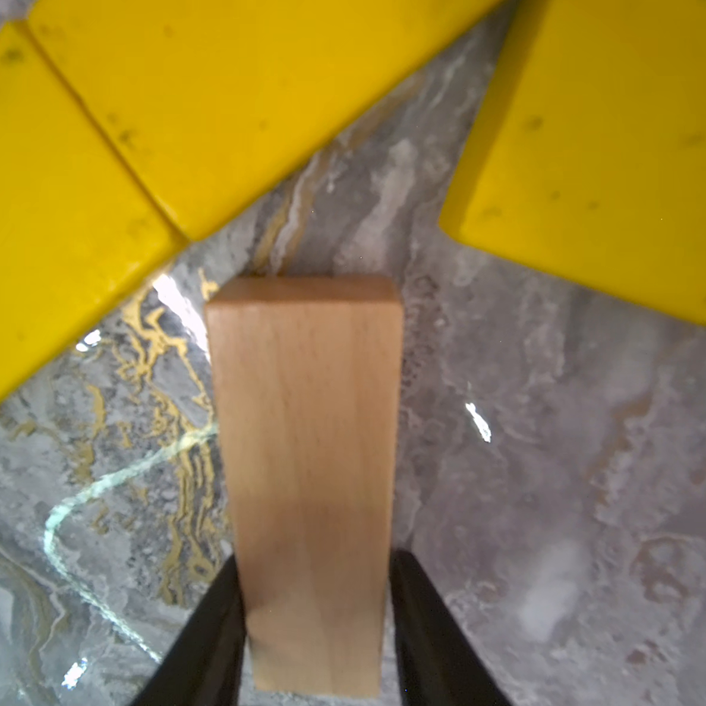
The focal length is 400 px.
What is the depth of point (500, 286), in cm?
6.8
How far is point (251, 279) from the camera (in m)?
0.068
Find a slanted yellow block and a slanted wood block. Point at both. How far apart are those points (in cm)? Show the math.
Slanted yellow block: pixel (12, 231), depth ~ 5.5 cm
Slanted wood block: pixel (286, 409), depth ~ 6.3 cm
Difference across the image ~ 4.4 cm
Depth difference = 6.3 - 5.5 = 0.8 cm
Straight-line distance = sqrt(difference across the image**2 + depth difference**2) = sqrt(4.4**2 + 0.8**2) = 4.5 cm
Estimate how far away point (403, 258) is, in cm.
6.7
